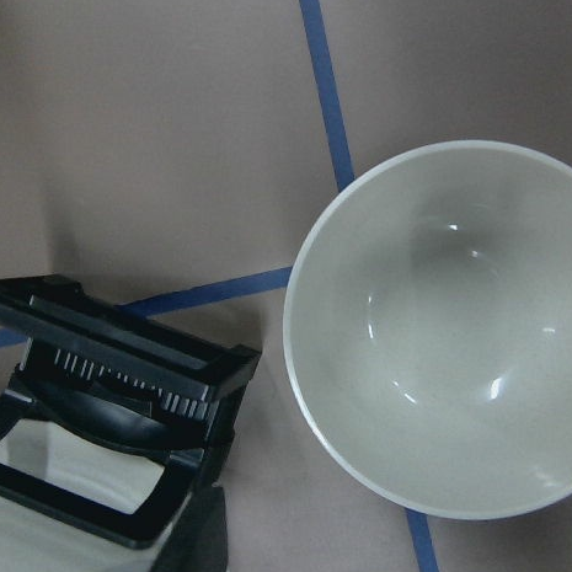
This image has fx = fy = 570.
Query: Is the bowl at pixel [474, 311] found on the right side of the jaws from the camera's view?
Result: yes
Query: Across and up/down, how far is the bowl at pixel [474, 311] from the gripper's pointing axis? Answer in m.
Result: 0.050m to the right, 0.031m up.
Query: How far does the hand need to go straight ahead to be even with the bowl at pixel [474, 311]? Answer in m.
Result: About 0.144m.
